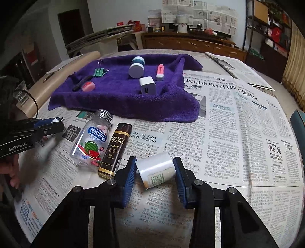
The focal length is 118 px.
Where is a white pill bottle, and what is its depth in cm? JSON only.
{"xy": [156, 169], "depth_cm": 9.3}
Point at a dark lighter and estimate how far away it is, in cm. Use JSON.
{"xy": [115, 150], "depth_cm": 13.7}
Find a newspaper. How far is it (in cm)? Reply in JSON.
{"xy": [228, 133], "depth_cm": 14.9}
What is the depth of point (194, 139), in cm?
15.0
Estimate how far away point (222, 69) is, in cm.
29.4
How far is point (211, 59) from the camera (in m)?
0.353
